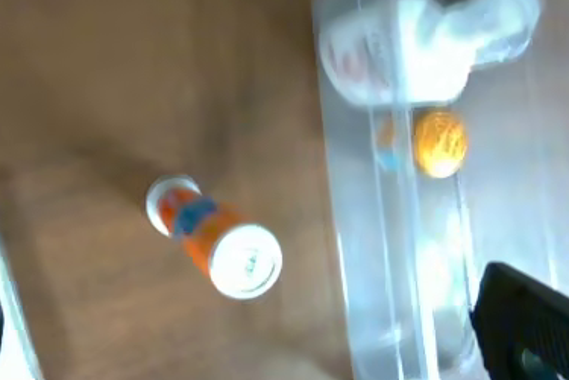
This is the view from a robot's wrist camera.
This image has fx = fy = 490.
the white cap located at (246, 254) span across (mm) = 27
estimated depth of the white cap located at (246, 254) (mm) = 180
